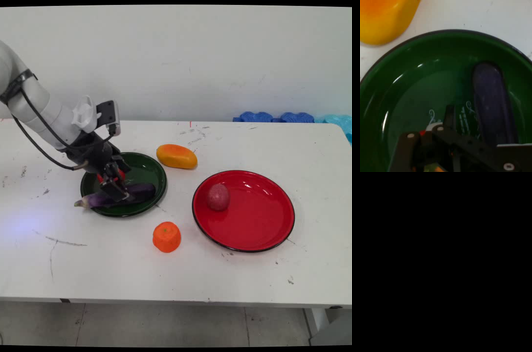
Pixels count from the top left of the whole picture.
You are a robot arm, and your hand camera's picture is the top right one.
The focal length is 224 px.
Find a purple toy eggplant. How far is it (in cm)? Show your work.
Pixel: (494, 101)
Edge pixels: (475, 108), (509, 100)
Span in pixels = sqrt((509 - 475)**2 + (108 - 100)**2) = 35 px
Actual span ~ 3.4 cm
Distance = focal length * actual span / span in pixels = 224 * 3.4 / 35 = 21.8 cm
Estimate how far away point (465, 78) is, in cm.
26.5
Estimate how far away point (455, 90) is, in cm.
26.3
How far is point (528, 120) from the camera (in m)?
0.25
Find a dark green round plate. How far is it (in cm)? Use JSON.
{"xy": [397, 90], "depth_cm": 26.1}
